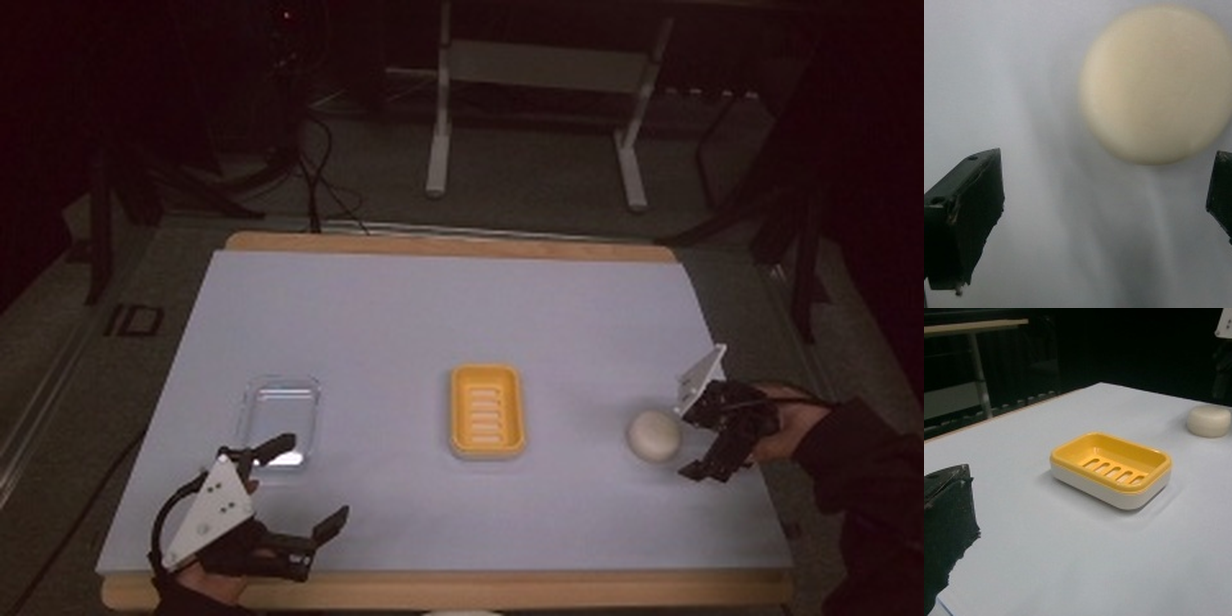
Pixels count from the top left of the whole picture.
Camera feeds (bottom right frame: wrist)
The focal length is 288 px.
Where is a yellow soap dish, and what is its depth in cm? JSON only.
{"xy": [1111, 468], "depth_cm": 36.6}
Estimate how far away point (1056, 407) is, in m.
0.608
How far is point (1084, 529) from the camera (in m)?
0.286
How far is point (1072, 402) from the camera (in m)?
0.634
